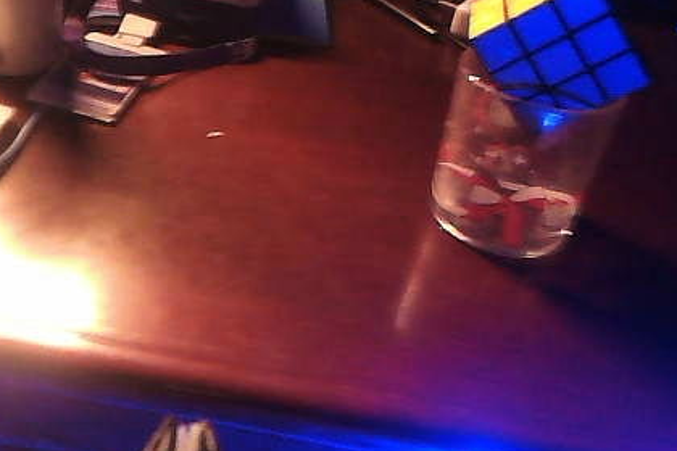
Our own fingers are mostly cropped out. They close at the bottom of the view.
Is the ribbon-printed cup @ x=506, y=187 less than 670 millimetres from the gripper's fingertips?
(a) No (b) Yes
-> (b)
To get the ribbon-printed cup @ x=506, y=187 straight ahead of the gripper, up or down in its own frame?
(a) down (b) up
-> (a)
